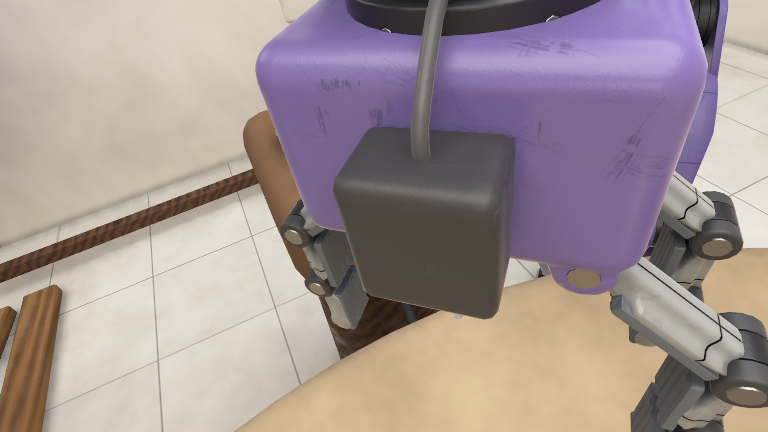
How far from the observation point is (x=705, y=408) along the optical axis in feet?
0.422

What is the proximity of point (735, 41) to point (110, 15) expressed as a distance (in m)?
2.924

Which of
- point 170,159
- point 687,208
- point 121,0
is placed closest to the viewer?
point 687,208

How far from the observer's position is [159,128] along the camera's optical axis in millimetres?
1982

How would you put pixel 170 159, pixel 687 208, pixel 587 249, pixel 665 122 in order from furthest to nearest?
pixel 170 159 → pixel 687 208 → pixel 587 249 → pixel 665 122

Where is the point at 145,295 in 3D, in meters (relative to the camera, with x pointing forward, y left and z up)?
(1.644, 0.887, -0.296)

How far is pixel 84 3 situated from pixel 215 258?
104.6 cm

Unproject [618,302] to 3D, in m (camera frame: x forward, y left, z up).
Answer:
(0.114, -0.061, -0.022)

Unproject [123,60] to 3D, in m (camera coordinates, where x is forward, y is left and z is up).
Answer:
(1.772, 1.045, 0.624)

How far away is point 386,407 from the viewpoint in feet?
1.421

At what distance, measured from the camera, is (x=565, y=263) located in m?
0.104

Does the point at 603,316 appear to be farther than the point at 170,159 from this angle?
No

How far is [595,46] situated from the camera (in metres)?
0.074

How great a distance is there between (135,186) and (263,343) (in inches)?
46.33

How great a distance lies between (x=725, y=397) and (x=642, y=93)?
9.9 centimetres

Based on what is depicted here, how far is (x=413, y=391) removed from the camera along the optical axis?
0.441 meters

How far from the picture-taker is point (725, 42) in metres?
2.329

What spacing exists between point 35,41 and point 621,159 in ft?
6.977

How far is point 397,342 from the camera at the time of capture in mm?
484

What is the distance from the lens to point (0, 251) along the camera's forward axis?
1977 mm

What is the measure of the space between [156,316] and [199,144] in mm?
883

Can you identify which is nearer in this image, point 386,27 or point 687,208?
point 386,27
